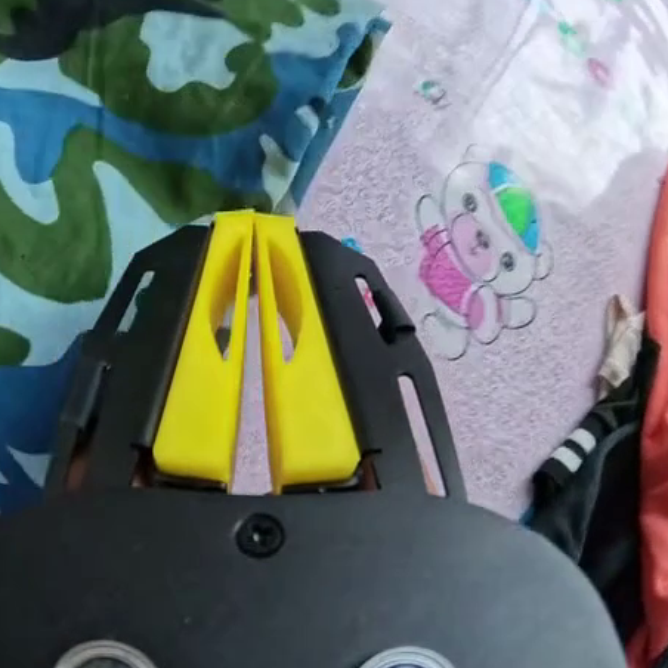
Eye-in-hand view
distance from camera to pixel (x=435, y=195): 12in
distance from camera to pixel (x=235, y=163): 8in
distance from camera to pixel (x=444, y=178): 12in
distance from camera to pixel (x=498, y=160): 13in
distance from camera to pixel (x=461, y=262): 13in
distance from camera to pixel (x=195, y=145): 8in
